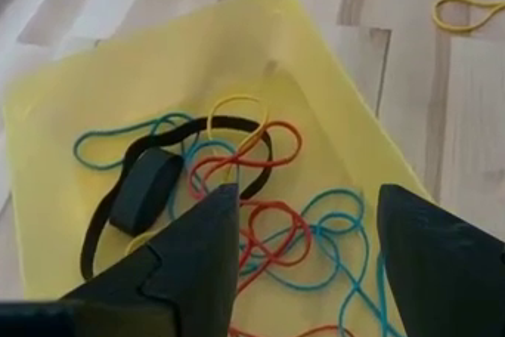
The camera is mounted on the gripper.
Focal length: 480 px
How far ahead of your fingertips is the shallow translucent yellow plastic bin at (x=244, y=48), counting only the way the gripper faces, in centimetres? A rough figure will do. 24 centimetres
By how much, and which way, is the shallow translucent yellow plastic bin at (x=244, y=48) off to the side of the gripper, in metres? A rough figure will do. 0.03 metres left
